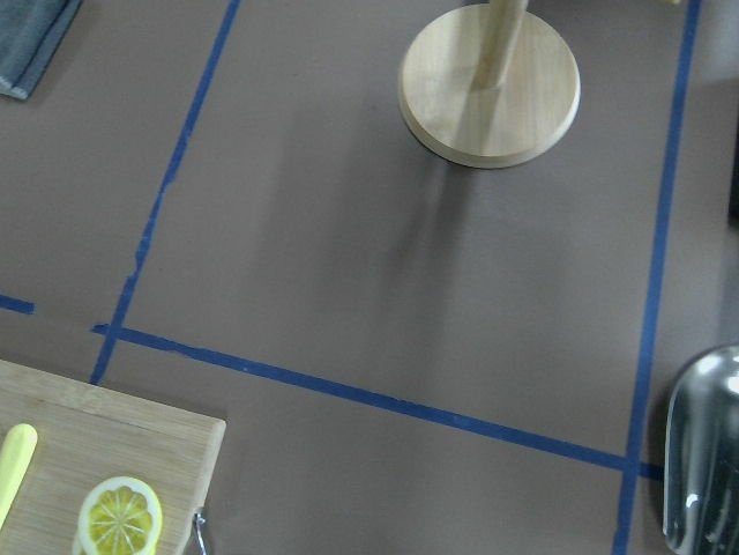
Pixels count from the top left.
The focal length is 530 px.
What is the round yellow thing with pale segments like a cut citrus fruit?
A lemon slice, real or toy.

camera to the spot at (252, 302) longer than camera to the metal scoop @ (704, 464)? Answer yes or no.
yes

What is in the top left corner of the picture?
A grey-blue piece of fabric.

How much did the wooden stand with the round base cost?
I can't tell from the photo.

